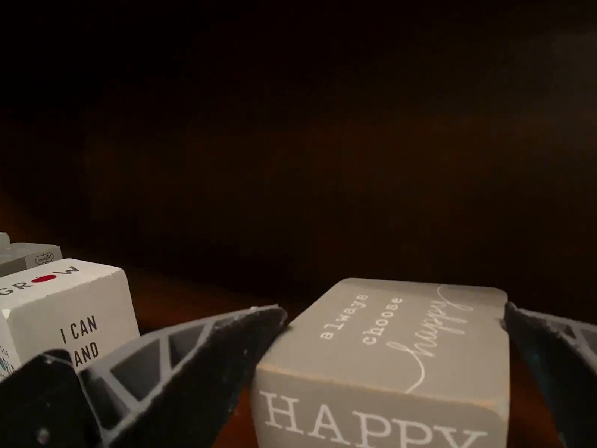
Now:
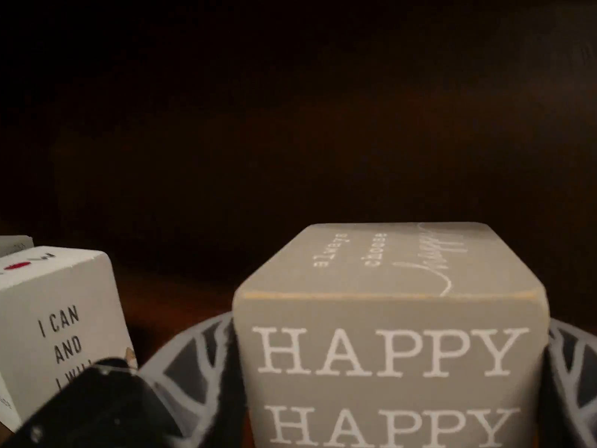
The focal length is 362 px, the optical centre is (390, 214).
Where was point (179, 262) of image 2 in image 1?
[199, 267]
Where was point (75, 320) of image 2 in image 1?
[93, 329]
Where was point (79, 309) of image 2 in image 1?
[97, 319]
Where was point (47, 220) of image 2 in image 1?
[77, 220]
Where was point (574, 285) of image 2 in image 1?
[572, 311]
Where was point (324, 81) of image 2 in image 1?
[334, 103]
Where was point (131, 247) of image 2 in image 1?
[155, 250]
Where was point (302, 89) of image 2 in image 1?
[314, 109]
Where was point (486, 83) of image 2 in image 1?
[488, 109]
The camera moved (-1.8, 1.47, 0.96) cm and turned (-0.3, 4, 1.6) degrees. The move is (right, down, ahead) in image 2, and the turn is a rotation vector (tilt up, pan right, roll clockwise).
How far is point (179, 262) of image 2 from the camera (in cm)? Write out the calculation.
In image 1: (199, 267)
Lens distortion: too large to triangulate
Estimated depth ≈ 42.9 cm
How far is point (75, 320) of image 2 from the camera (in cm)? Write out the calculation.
In image 1: (93, 329)
Lens distortion: too large to triangulate
Estimated depth ≈ 15.4 cm
